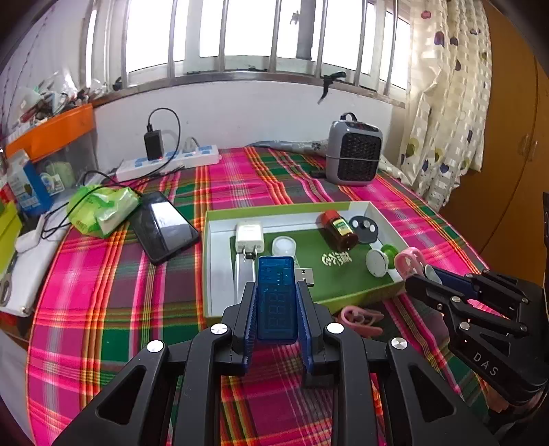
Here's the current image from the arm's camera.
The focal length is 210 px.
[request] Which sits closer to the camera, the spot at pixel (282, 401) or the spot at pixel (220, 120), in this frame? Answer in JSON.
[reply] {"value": "spot at pixel (282, 401)"}
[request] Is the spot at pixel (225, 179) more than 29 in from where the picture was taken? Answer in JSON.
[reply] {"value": false}
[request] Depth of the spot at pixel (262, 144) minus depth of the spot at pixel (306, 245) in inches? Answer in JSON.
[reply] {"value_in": 11.2}
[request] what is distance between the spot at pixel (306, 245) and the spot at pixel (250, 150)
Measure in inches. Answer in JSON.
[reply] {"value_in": 14.9}
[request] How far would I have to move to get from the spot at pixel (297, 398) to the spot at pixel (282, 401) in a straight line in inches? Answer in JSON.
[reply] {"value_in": 0.5}
